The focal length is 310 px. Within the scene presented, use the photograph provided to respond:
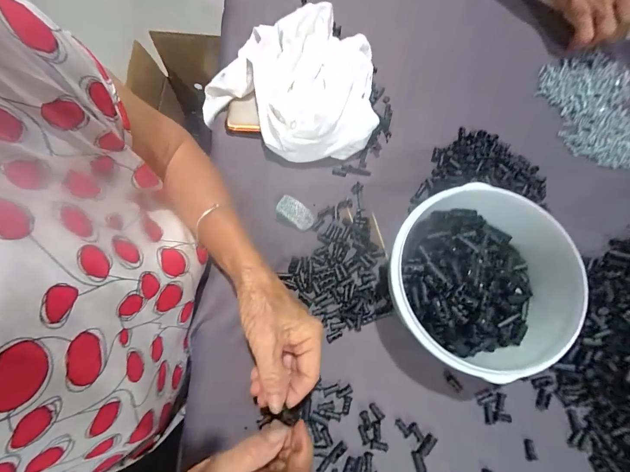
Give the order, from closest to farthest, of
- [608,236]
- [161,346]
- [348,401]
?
[161,346] → [348,401] → [608,236]

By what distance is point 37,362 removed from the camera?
16.5 cm

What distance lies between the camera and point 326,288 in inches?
13.09

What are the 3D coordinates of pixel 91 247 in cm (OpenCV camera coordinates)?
(-14.2, 0.8, 19.6)

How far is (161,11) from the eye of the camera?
1.011m

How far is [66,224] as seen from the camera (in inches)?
7.31

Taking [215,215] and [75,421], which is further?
[215,215]

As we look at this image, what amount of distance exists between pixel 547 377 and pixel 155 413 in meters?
0.371

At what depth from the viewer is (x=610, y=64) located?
1.295ft

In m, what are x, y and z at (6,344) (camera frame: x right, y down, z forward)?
(-0.150, 0.053, 0.149)

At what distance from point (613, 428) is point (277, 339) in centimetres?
32.9

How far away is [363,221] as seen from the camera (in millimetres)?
352

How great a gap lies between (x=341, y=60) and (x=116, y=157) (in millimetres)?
262

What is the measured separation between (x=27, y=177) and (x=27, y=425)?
13.5 cm

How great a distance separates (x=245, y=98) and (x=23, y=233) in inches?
11.23

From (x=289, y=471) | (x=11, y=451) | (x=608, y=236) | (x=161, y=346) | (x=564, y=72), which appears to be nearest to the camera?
(x=11, y=451)

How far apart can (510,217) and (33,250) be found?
1.211 ft

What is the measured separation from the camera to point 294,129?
33.9 centimetres

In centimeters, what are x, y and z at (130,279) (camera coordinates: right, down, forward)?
(-13.3, 3.1, 22.1)

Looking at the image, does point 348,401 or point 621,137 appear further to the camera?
point 621,137

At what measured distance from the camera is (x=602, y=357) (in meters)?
0.297

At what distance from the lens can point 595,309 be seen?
0.302 metres

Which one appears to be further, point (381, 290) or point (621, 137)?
point (621, 137)
